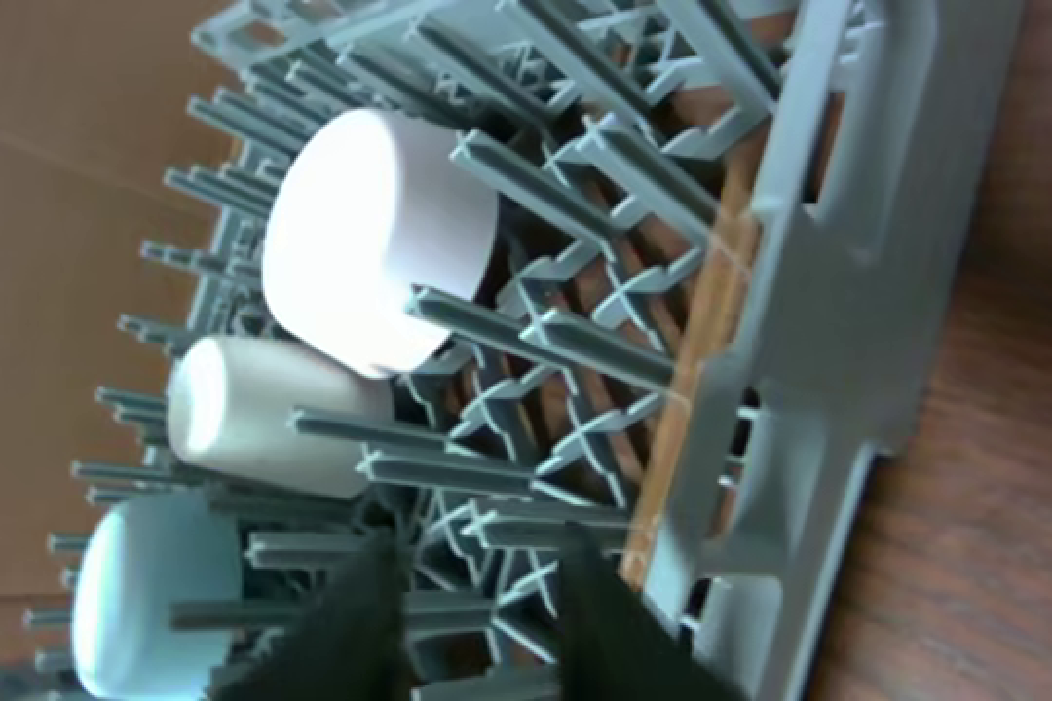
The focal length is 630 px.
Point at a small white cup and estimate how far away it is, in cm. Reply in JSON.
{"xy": [382, 222], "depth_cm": 22.6}
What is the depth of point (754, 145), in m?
0.219
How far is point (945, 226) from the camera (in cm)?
16.8
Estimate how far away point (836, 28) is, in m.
0.117
